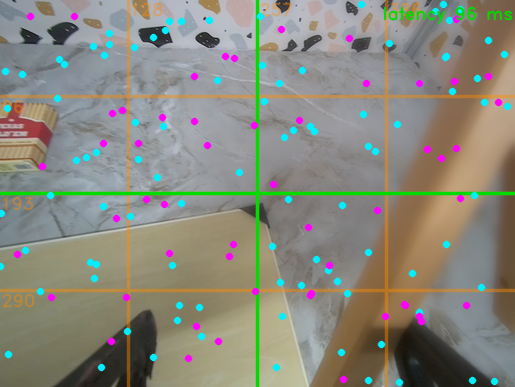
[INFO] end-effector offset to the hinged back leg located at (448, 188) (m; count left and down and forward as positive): [-0.044, -0.062, -0.010]
